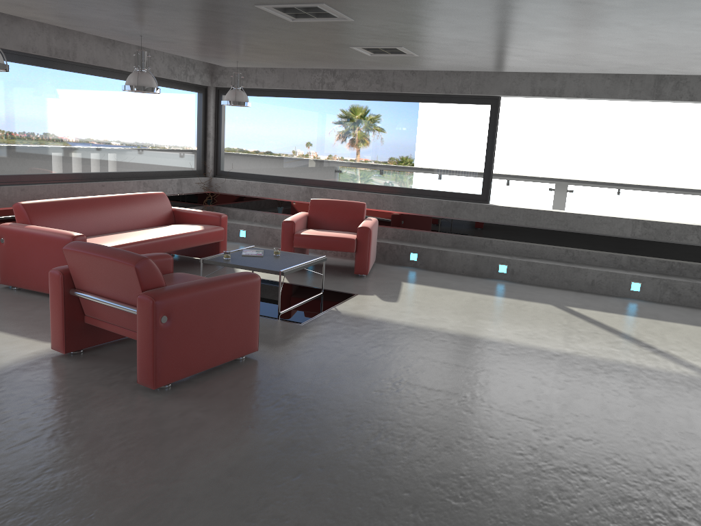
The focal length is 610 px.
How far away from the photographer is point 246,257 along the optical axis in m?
6.48

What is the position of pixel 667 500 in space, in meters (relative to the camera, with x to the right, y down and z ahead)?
(1.63, 1.22, 3.13)

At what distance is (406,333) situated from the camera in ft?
18.5

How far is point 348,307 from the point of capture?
640 centimetres

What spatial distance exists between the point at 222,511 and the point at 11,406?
5.71ft

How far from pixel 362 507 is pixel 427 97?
7.00 meters

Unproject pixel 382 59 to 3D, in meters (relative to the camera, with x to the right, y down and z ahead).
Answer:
(0.36, -2.29, 6.84)

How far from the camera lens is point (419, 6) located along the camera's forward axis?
4159 mm

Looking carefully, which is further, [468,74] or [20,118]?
[468,74]

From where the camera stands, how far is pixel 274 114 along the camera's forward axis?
389 inches

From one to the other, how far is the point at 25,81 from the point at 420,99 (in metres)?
5.13

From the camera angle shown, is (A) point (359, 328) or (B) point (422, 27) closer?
(B) point (422, 27)

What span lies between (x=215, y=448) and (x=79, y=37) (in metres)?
6.19

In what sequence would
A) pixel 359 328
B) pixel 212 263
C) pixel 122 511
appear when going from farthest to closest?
pixel 212 263
pixel 359 328
pixel 122 511

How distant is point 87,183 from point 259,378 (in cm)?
488

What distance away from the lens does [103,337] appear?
472 centimetres

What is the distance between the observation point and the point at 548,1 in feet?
12.5

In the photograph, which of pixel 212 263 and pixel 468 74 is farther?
pixel 468 74

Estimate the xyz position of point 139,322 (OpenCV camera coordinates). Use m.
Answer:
(-1.36, 0.38, 3.92)

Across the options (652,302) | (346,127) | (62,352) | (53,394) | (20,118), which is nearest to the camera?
(53,394)

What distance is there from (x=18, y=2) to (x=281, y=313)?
3.48 meters

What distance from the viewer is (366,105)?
9251 mm

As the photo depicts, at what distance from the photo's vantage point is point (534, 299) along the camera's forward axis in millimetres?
7272
